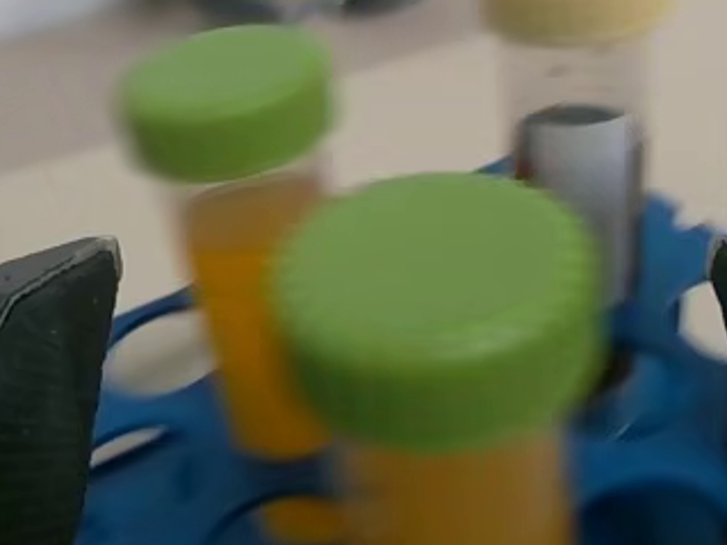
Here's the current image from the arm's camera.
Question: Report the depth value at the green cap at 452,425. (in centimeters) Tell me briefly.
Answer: Around 9.0 centimeters.

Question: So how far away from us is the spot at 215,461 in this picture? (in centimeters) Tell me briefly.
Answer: 17.6 centimeters or so.

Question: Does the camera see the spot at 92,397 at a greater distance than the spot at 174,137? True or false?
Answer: False

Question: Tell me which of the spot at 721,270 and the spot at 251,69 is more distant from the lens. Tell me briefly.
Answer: The spot at 251,69 is further away.

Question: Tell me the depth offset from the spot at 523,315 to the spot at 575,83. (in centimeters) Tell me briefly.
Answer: The spot at 575,83 sits 8.1 centimeters further back.

